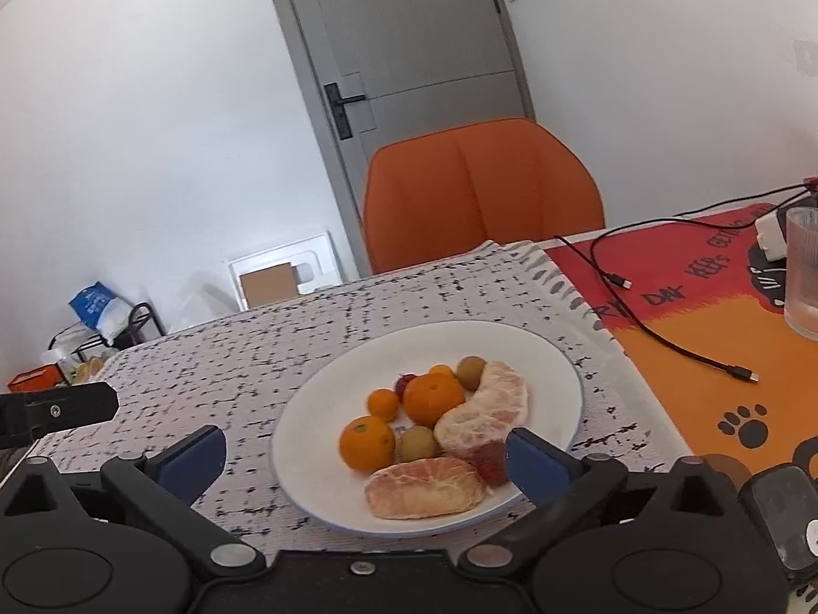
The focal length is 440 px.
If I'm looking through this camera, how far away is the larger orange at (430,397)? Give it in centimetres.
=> Around 27.9 cm.
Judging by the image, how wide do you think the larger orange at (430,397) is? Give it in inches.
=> Close to 1.6 in.
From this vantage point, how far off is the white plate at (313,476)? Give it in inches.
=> It's about 10.5 in away.
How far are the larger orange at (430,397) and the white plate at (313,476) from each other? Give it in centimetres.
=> That's roughly 9.1 cm.
